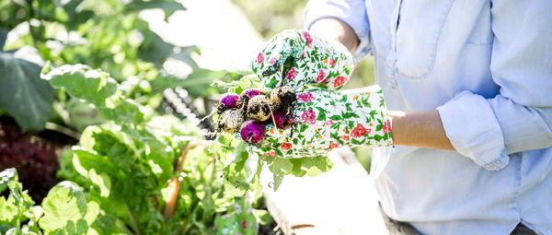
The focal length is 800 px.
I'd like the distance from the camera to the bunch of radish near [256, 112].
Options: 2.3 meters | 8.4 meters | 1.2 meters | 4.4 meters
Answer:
1.2 meters
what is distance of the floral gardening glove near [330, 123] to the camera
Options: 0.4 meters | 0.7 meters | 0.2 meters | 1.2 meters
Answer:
1.2 meters
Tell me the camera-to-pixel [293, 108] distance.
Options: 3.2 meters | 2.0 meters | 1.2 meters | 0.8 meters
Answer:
1.2 meters
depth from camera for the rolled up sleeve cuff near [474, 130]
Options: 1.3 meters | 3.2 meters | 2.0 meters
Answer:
1.3 meters
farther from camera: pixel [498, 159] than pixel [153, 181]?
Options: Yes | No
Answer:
No
